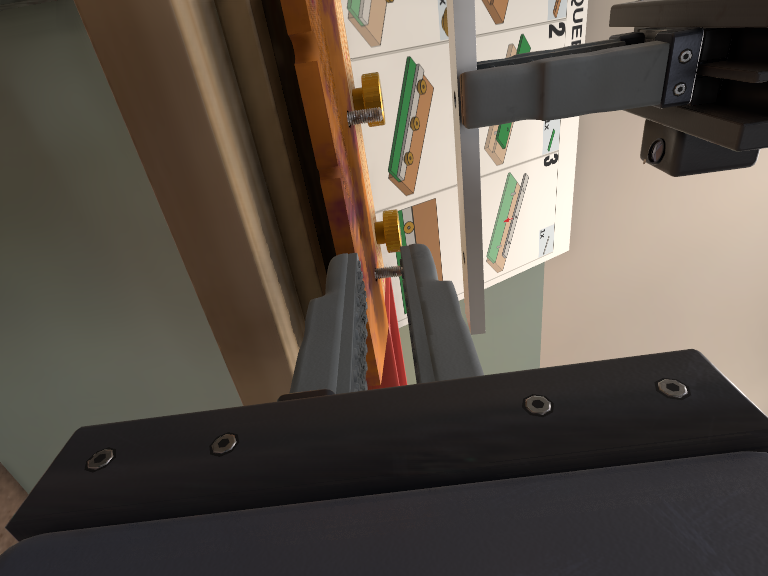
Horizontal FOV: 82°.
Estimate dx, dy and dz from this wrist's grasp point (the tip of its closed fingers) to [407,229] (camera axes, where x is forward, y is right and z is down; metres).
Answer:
(0.295, 0.025, -0.055)

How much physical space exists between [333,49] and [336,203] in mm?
60

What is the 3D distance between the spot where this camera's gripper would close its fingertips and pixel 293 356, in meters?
0.058

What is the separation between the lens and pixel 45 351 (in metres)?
0.771

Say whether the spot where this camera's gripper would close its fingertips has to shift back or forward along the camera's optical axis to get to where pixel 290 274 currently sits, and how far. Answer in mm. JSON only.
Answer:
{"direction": "forward", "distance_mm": 35}

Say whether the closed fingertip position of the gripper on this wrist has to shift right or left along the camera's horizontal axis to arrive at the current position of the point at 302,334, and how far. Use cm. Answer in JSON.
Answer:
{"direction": "left", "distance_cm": 3.8}

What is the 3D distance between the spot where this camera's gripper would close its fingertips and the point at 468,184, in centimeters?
6.8

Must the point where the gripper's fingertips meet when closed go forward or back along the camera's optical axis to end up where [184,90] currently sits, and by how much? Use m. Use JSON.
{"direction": "back", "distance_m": 0.032}

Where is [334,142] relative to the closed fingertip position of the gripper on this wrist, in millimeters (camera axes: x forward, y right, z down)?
(-1, -18, -48)

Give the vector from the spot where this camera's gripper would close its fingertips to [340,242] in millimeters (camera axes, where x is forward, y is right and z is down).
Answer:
(18, -17, -13)

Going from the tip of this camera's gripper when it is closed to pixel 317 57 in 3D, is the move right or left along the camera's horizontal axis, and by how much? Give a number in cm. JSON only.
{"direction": "left", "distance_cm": 2.2}

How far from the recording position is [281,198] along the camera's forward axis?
0.181 metres

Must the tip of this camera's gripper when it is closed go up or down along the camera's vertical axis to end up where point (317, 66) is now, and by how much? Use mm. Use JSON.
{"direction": "up", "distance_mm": 69}

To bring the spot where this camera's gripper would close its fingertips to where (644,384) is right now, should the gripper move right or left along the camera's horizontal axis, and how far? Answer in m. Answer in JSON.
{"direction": "right", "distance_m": 0.042}

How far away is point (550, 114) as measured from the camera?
17.2cm

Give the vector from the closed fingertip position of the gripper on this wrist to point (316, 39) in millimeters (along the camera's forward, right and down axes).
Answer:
(-15, -22, -78)

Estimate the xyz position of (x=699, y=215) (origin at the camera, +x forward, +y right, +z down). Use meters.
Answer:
(0.634, 0.452, -0.104)

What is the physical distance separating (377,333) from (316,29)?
0.134 meters

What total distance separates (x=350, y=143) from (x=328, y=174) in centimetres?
3.1

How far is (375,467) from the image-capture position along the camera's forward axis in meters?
0.064
